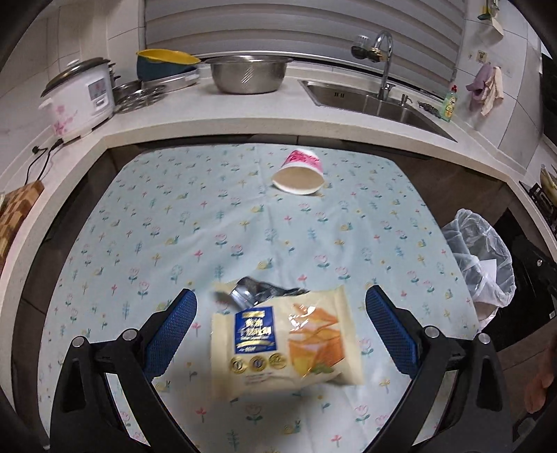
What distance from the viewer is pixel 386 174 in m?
0.42

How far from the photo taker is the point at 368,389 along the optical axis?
162 millimetres

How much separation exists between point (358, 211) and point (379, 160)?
22.0 centimetres

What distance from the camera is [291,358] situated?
159 mm

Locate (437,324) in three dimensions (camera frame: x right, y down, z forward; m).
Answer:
(0.209, 0.130, 0.205)

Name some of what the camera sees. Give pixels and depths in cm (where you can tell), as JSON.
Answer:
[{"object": "floral tablecloth", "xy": [216, 223], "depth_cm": 30.2}, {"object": "torn yellow snack wrapper", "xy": [285, 340], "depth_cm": 17.3}, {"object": "wooden board", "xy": [17, 213]}]

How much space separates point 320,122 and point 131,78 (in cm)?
94.3

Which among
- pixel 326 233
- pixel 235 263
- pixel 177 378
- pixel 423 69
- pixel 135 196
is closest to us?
pixel 177 378

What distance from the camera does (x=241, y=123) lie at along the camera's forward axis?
1.371 ft

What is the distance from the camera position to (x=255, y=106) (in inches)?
18.20

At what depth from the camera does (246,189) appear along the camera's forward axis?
14.03 inches

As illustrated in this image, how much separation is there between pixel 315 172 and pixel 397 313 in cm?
26.9

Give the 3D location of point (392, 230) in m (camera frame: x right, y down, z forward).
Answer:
(0.183, 0.007, 0.311)

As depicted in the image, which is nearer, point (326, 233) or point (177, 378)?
point (177, 378)

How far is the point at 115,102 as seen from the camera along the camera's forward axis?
1.597ft

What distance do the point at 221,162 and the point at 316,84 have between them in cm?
66.3

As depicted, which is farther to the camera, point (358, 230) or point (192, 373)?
point (358, 230)

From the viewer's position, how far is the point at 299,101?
20.31 inches
